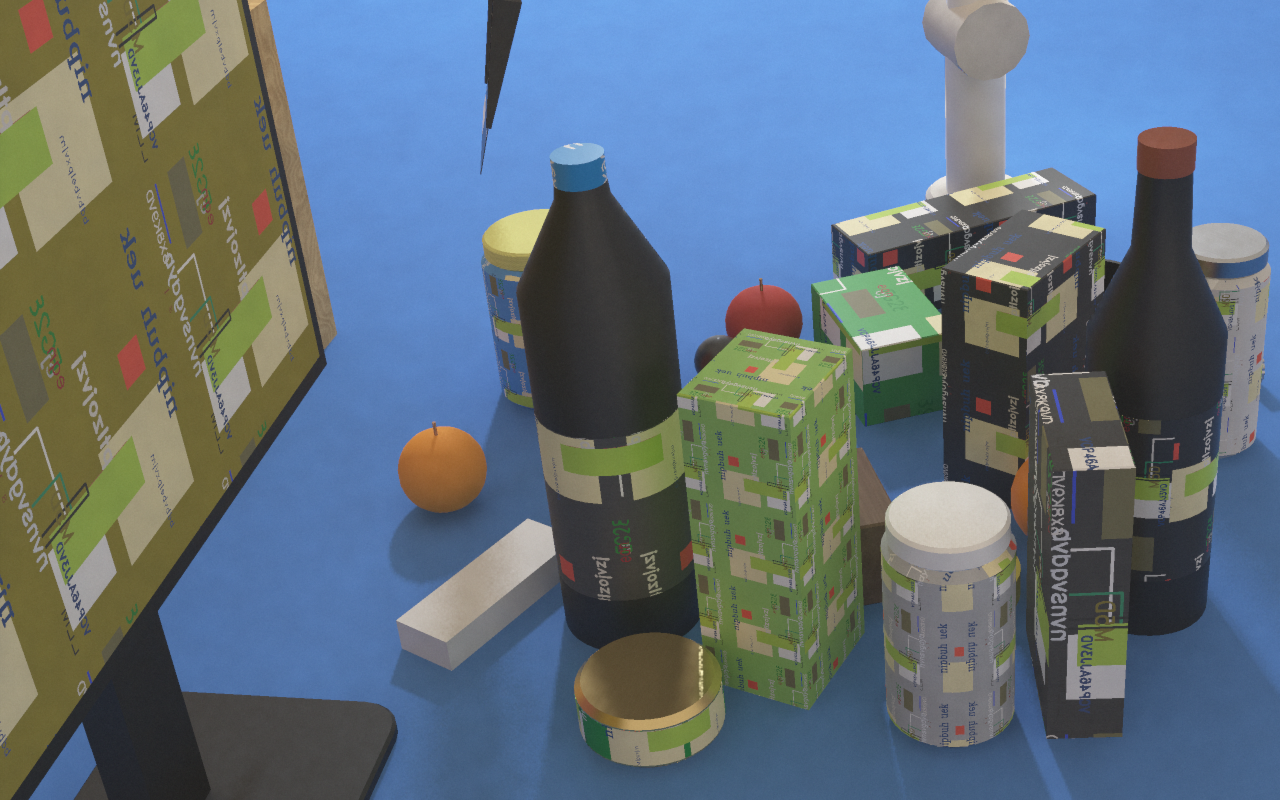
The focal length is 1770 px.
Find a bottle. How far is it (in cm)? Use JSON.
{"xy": [1165, 386], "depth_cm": 95.9}
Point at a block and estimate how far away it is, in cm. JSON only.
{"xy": [482, 597], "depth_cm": 110.7}
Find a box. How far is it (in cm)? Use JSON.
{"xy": [1011, 336], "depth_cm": 110.4}
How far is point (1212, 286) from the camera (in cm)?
112.9
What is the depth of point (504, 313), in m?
1.30
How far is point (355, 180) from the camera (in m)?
1.77
